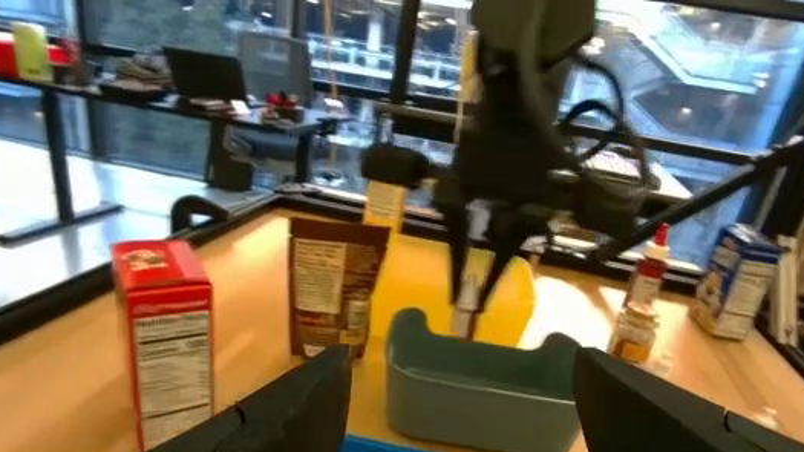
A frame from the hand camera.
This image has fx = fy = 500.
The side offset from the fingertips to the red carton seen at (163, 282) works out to 140 millimetres to the left.
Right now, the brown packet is 292 millimetres from the gripper tips.
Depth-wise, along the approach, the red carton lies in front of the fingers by 141 millimetres.
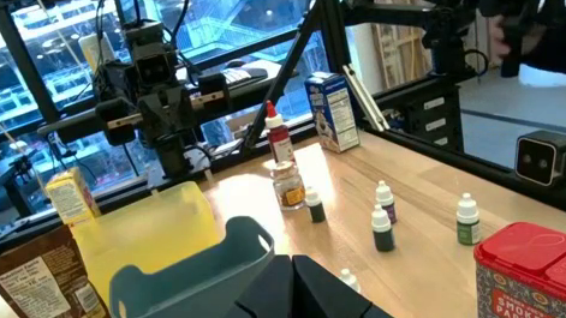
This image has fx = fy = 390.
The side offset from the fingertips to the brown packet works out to 212 millimetres to the left.
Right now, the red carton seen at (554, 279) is 168 millimetres from the gripper tips.
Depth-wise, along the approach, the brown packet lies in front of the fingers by 220 millimetres.
